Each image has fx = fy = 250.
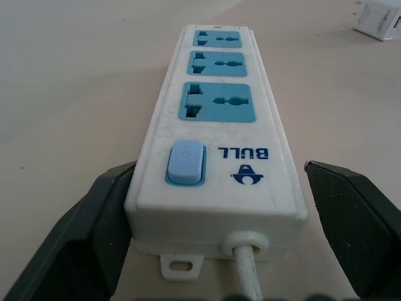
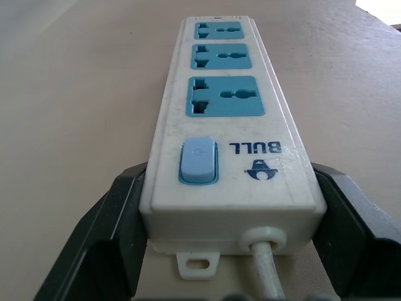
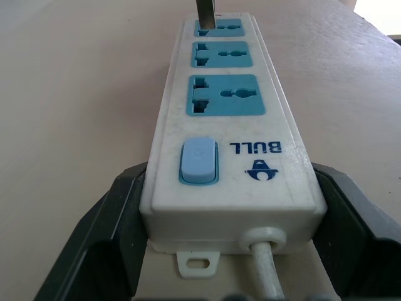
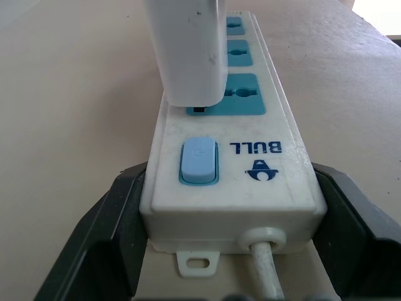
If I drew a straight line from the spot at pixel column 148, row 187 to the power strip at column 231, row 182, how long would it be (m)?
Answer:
Approximately 0.027 metres.
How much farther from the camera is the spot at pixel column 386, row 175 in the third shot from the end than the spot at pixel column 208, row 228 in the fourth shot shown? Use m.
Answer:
0.036 metres.
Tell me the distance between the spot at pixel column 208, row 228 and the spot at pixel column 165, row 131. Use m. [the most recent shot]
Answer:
Approximately 0.041 metres.
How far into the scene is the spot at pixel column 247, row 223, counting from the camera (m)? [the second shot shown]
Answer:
Approximately 0.076 metres.
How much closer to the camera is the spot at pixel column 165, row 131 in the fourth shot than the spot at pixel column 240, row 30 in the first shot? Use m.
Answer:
0.078 metres.
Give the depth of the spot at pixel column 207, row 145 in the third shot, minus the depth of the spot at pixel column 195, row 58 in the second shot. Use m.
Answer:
-0.052 metres.
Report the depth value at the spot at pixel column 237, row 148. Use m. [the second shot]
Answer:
Approximately 0.087 metres.
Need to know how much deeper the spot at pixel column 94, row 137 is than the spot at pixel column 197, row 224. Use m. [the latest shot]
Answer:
Approximately 0.066 metres.
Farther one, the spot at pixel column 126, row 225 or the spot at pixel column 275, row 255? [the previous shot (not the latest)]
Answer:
The spot at pixel column 275, row 255.
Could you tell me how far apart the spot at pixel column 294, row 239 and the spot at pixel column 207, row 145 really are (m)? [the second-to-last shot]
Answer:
Approximately 0.043 metres.
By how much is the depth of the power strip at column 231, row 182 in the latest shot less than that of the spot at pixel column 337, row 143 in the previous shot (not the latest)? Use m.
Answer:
0.059 metres.
